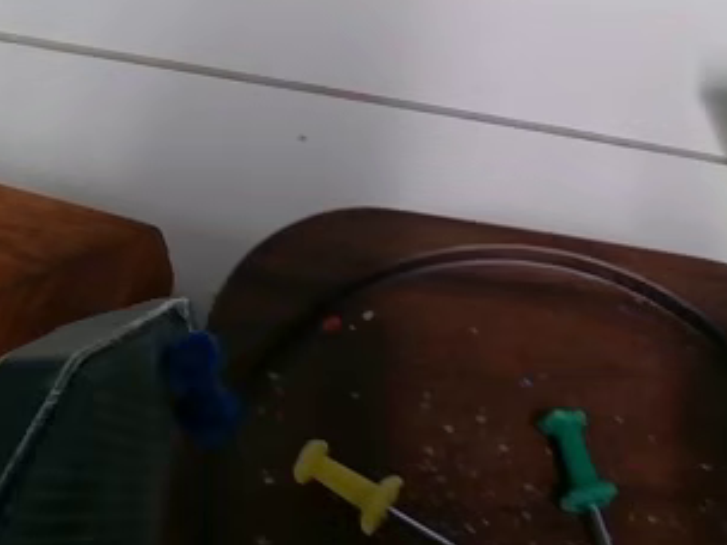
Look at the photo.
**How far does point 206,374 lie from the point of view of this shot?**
11 cm

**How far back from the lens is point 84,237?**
14 cm

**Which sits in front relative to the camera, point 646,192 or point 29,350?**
Point 29,350

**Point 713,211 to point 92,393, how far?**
12 cm

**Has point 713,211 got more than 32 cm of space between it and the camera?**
No

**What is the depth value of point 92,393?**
7 cm

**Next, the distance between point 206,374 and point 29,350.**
4 cm

